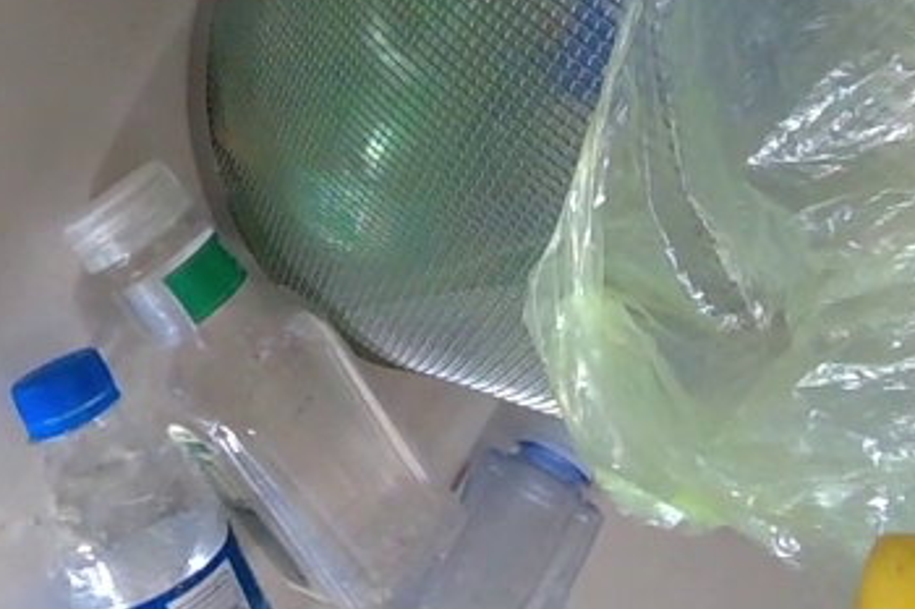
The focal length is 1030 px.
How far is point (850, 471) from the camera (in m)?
0.146
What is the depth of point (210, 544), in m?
0.319
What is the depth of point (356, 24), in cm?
29.8
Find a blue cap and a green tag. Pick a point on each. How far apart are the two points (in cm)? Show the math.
Blue cap: pixel (66, 393), depth ≈ 31.5 cm
Green tag: pixel (210, 275), depth ≈ 33.2 cm
Difference across the image ≈ 5.5 cm
Depth difference = 33.2 − 31.5 = 1.7 cm
Straight-line distance = √(difference across the image² + depth difference²) = √(5.5² + 1.7²) = 5.8 cm
